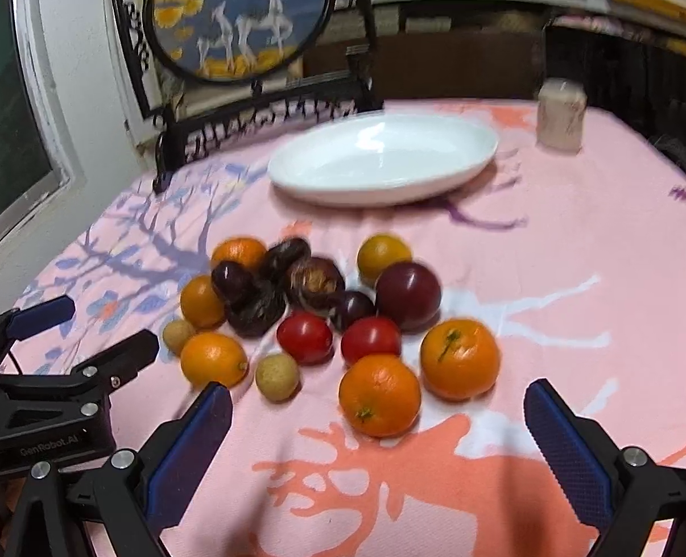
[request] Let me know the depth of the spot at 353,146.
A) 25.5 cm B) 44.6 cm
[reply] B
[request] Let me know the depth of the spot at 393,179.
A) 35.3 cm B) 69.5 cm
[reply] A
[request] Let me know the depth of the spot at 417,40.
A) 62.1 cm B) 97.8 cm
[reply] B
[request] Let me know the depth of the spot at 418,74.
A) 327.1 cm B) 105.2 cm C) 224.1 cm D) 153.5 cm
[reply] B
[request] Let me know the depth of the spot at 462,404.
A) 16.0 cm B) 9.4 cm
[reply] A
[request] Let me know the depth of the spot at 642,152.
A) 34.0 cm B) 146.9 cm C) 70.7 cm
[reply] A
